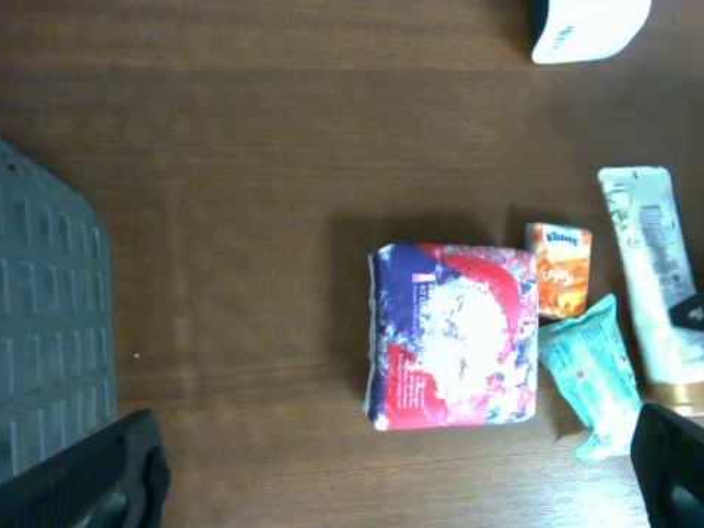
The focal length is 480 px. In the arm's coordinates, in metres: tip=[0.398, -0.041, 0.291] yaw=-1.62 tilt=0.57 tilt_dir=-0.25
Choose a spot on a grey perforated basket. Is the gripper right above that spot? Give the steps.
Grey perforated basket: pixel (24, 389)
Where the gripper would land: (354, 343)
Error right in the picture ≈ -0.167 m
Error up in the picture ≈ -0.015 m
Picture right, in the arm's axes = (cos(yaw), sin(yaw)) = (cos(-1.62), sin(-1.62)) = (-0.049, -0.999)
Picture up, in the arm's axes = (-sin(yaw), cos(yaw)) = (0.999, -0.049)
Move = error right × picture right + error up × picture up = -0.167 × (-0.049, -0.999) + (-0.015) × (0.999, -0.049) = (-0.007, 0.168) m
New position = tip + move = (0.398, -0.041) + (-0.007, 0.168) = (0.391, 0.127) m
Distance to move = √((-0.007)² + 0.168²) = 0.168 m
Lined up (within 0.02 m)? 0.168 ≥ 0.02, so no
